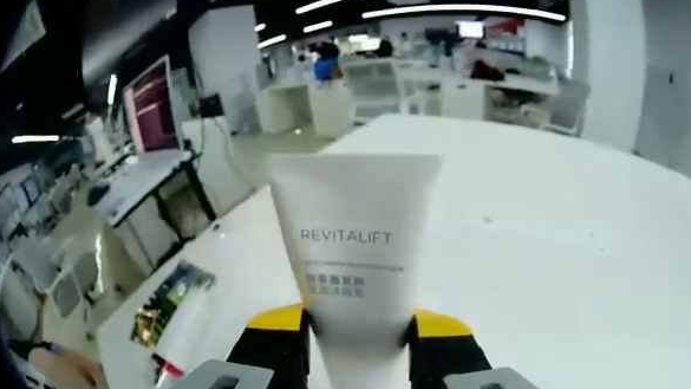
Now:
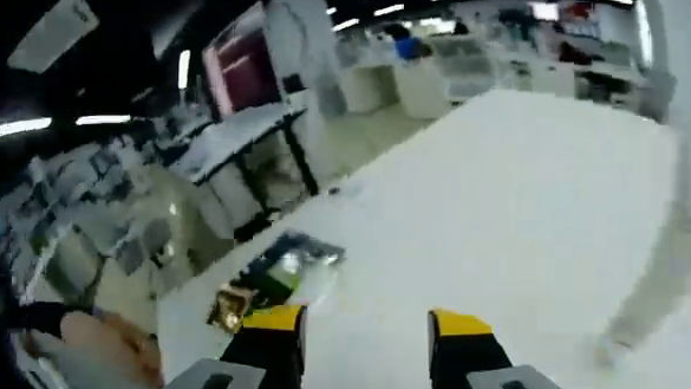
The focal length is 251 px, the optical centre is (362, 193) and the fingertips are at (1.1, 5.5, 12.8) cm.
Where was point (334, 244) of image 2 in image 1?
[209, 271]
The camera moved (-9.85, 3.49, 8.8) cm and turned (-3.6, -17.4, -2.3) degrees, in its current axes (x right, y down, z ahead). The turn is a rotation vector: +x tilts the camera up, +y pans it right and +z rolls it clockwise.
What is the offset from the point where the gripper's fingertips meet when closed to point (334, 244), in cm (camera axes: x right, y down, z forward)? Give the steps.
Match in image 1: (209, 271)
Lens distortion: too large to triangulate
Depth: about 31.2 cm
Right of the camera = (x - centre x) * depth / focal length = (334 - 362) * 31.2 / 251 = -3.5 cm
Down from the camera = (y - centre y) * depth / focal length = (244 - 193) * 31.2 / 251 = 6.3 cm
From the fingertips = (right, down, depth) - fingertips = (-3.5, 6.3, 31.2) - (1.1, 5.5, 12.8) = (-4.6, 0.8, 18.4) cm
Between the fingers? no
